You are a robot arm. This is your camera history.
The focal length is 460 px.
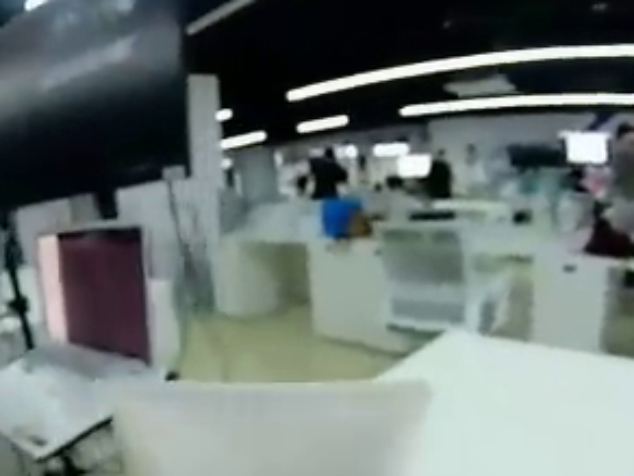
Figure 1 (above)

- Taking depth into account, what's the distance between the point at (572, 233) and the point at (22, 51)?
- Straight line: 10.2 feet.
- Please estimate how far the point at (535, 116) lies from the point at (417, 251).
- The distance is about 11.7 feet.
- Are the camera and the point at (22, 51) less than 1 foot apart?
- no
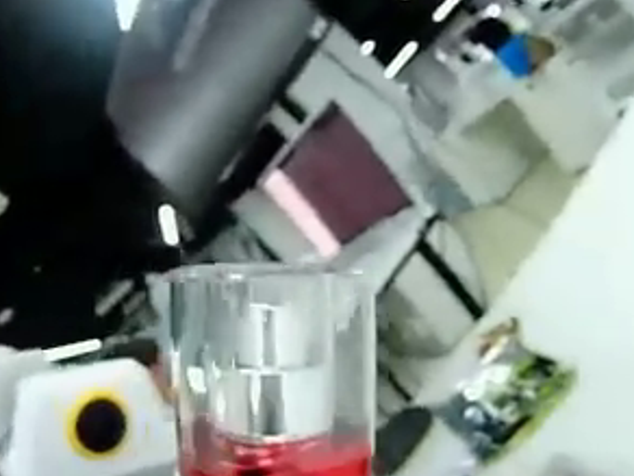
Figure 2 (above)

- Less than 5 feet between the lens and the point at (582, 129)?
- no
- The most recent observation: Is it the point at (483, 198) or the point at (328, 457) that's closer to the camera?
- Should be the point at (328, 457).
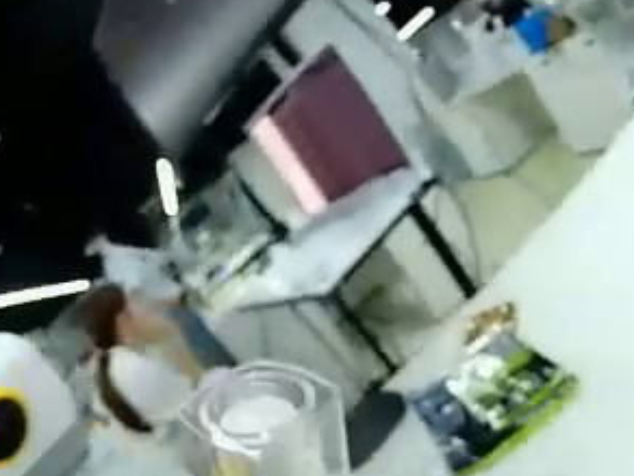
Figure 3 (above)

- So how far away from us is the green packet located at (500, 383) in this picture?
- Depth: 1.2 feet.
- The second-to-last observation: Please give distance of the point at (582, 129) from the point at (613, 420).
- Somewhere around 8.8 feet.
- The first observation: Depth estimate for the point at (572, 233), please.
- That's 9.2 feet.
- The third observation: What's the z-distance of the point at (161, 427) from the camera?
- I'd estimate 4.2 feet.
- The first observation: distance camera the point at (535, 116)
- Around 15.1 feet.
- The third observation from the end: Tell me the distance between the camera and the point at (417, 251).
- Its depth is about 6.5 feet.
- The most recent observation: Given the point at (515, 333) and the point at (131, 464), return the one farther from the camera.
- The point at (515, 333), by depth.
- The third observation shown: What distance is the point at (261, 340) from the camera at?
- The depth is 5.8 feet.
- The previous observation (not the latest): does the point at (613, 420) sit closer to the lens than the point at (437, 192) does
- yes
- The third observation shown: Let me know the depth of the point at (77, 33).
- 8.0 feet, roughly.
